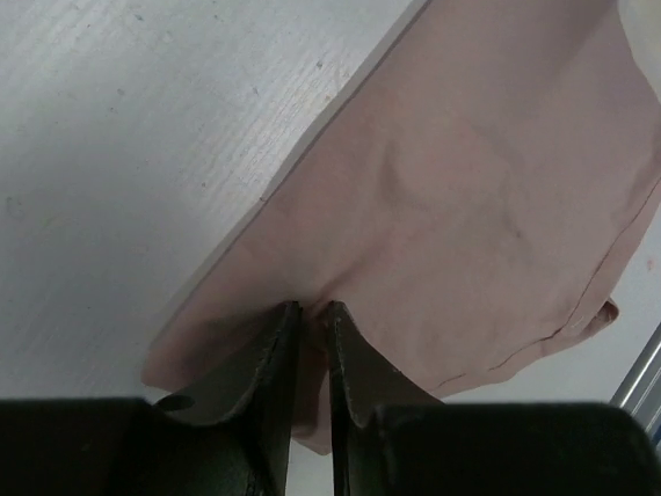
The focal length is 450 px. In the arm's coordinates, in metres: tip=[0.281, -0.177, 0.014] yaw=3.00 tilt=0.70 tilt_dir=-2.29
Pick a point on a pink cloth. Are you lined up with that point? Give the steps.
Pink cloth: at (470, 182)
Spot straight below the gripper: (310, 303)
Offset right in the image ≈ 0.064 m
Offset up in the image ≈ 0.036 m
Image right, in the arm's axes = (cos(yaw), sin(yaw)) = (cos(3.00), sin(3.00)) = (-0.990, 0.141)
Image up, in the arm's axes = (-sin(yaw), cos(yaw)) = (-0.141, -0.990)
Move = offset right × image right + offset up × image up = 0.064 × (-0.990, 0.141) + 0.036 × (-0.141, -0.990) = (-0.068, -0.027) m
Target = tip + move = (0.281, -0.177) + (-0.068, -0.027) = (0.213, -0.204) m
Length of the move = √((-0.068)² + (-0.027)²) = 0.073 m
Lined up (within 0.02 m)? 0.073 ≥ 0.02, so no
